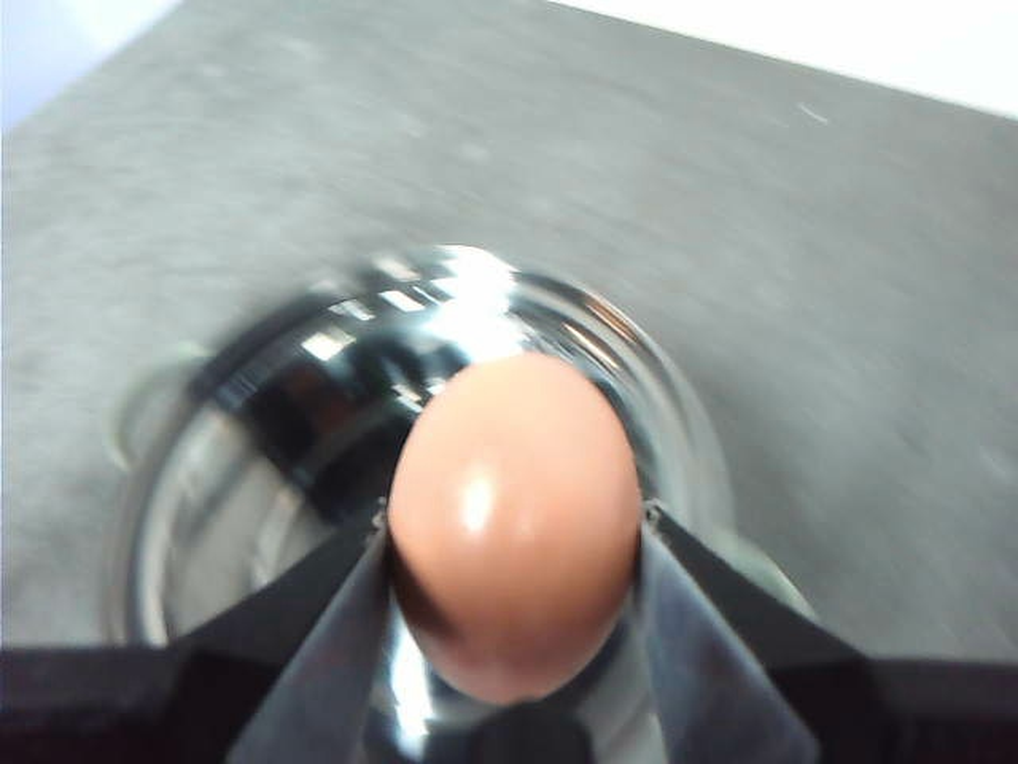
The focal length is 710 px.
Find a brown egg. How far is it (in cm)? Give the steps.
Pixel: (514, 502)
Edges: (499, 359), (532, 697)
Size in pixels = √((532 - 499)² + (697 - 359)²) = 340 px
Physical size ≈ 5.4 cm
Distance from the camera = focal length × physical size / size in pixels = 710 × 5.4 / 340 = 11.3 cm
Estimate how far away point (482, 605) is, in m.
0.102
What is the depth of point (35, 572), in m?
0.424
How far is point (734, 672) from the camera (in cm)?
8.5
